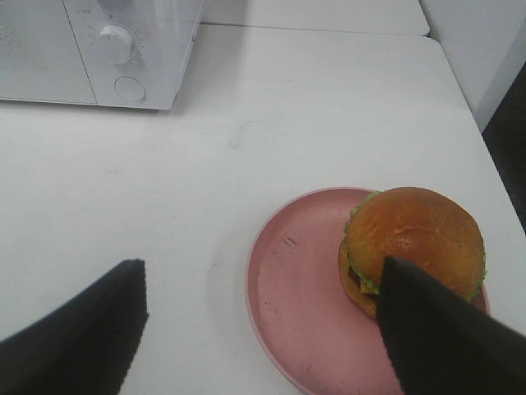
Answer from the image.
**Question:** If the burger switched sides relative to the gripper, would it end up on the camera's right?
**Answer:** No

**Question:** If the gripper moved right, as seen from its wrist camera, would that carry it toward the golden-brown bun?
**Answer:** Yes

**Question:** Suppose another picture is butted against this photo's right edge. Is the burger nearer that shared border than the opposite edge?
**Answer:** Yes

**Question:** After a pan to centre the golden-brown bun that stops halfway, on which side of centre does the golden-brown bun remain, left or right?
**Answer:** Right

